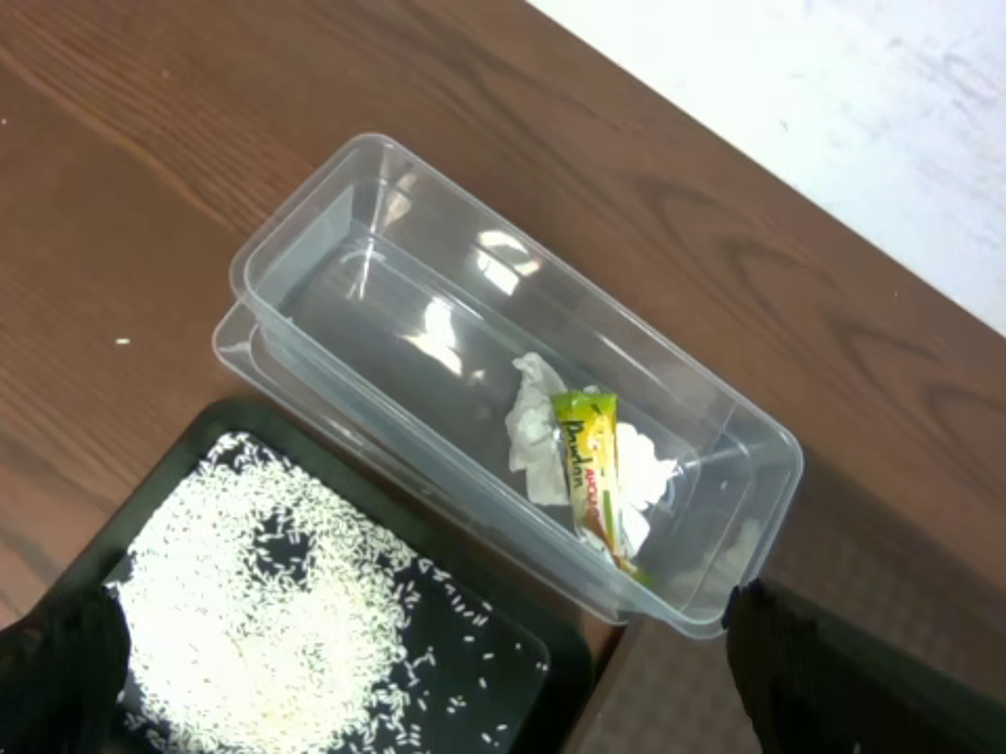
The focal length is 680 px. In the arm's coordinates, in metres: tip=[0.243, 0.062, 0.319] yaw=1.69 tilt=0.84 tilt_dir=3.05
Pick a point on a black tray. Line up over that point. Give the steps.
Black tray: at (522, 631)
Going straight down, the gripper lands at: (288, 628)
Offset right in the picture ≈ 0.143 m
Offset up in the picture ≈ 0.000 m
Picture right, in the arm's axes = (cos(yaw), sin(yaw)) = (cos(1.69), sin(1.69)) = (-0.119, 0.993)
Picture up, in the arm's axes = (-sin(yaw), cos(yaw)) = (-0.993, -0.119)
Move = offset right × picture right + offset up × picture up = 0.143 × (-0.119, 0.993) + 0.000 × (-0.993, -0.119) = (-0.017, 0.142) m
New position = tip + move = (0.243, 0.062) + (-0.017, 0.142) = (0.226, 0.204) m
Distance to move = √((-0.017)² + 0.142²) = 0.143 m
Already lined up (within 0.02 m)? 0.143 ≥ 0.02, so no
